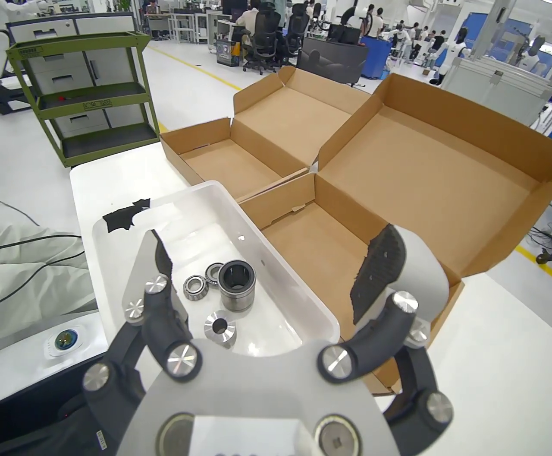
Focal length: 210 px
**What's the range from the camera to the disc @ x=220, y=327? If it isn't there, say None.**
0.26 meters

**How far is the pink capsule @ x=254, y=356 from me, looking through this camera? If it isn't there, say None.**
None

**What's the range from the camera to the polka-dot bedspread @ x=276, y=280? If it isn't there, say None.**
None

